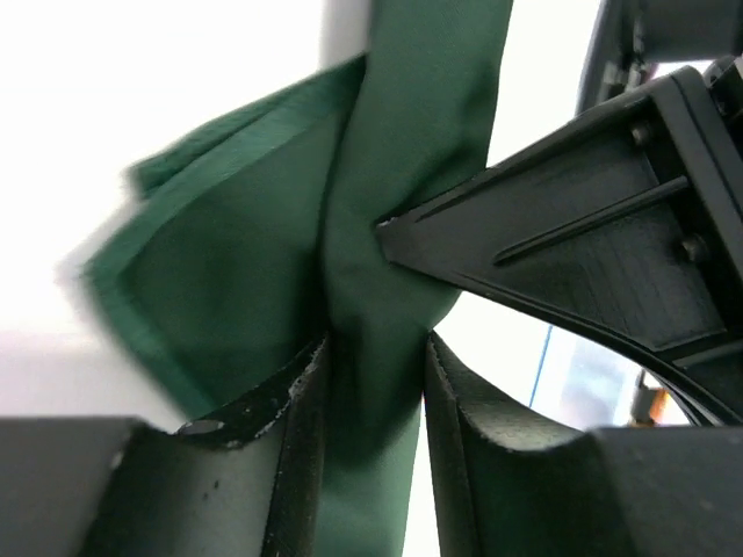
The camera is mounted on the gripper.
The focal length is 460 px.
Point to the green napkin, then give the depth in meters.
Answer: (233, 257), 0.120 m
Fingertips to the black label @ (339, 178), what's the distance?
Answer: This photo doesn't show any black label.
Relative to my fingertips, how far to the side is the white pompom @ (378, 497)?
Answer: I don't see a white pompom.
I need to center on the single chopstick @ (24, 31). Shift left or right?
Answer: This photo doesn't show any single chopstick.
